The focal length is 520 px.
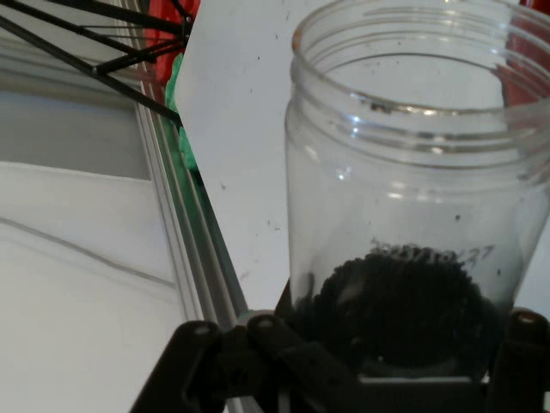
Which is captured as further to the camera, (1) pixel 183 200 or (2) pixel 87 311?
(1) pixel 183 200

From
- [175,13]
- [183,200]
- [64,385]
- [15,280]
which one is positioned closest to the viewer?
[64,385]

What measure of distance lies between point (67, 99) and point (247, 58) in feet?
2.019

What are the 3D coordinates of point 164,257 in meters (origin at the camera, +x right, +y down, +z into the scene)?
(-0.182, 0.085, 0.853)

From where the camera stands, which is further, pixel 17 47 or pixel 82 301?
pixel 17 47

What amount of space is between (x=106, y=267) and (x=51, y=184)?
0.640 feet

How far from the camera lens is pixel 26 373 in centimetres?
63.3

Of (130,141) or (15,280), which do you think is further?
(130,141)

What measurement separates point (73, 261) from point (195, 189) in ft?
0.761

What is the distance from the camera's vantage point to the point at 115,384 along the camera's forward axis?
0.667 meters

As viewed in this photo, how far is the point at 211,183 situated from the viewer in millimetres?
681

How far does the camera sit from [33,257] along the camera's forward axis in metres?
0.760

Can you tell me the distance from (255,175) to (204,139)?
0.570 ft

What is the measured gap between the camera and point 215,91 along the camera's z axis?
0.699 m

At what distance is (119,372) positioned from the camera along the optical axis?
68.0 cm

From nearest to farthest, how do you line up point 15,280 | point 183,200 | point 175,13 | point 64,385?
point 64,385 < point 15,280 < point 183,200 < point 175,13

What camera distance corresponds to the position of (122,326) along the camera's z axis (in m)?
0.733

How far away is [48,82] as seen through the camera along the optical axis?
1080 millimetres

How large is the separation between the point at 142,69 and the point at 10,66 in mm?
263

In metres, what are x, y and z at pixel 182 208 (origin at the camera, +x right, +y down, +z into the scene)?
(-0.153, 0.005, 0.856)

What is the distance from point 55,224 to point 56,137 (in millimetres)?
237

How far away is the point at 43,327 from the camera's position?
2.253 feet

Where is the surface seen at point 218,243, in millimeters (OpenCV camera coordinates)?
(-90, 61, 824)
